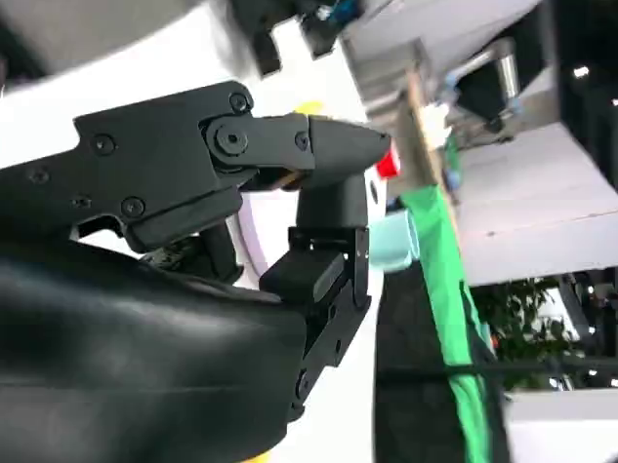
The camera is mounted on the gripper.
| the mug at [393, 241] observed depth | 0.57 meters |
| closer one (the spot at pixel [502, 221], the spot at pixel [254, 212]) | the spot at pixel [254, 212] |
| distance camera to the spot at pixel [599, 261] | 2.44 meters |
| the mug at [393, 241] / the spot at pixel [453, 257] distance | 0.63 meters |
